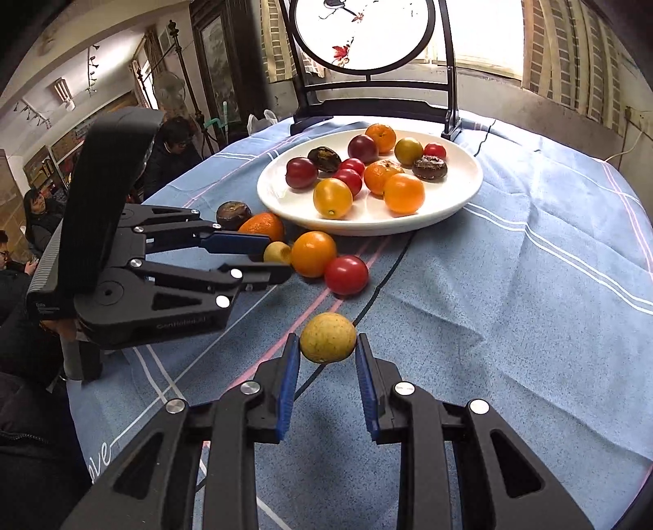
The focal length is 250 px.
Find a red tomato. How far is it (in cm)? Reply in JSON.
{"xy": [345, 273], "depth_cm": 16.8}
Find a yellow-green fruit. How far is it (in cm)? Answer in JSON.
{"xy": [327, 339], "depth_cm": 11.1}
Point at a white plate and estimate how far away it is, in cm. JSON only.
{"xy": [440, 194], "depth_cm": 23.7}
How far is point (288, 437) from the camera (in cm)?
11.8
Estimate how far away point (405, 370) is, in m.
0.13
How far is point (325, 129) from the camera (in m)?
0.47
